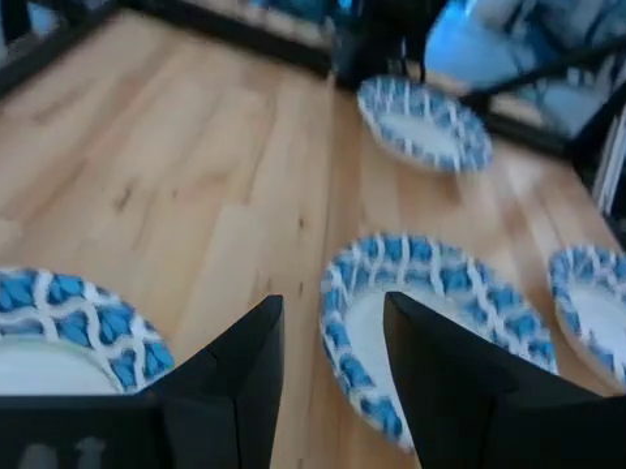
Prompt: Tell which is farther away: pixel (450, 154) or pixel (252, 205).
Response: pixel (450, 154)

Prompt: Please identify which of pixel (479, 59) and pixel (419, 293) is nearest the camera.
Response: pixel (419, 293)

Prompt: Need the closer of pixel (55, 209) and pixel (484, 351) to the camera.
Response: pixel (484, 351)

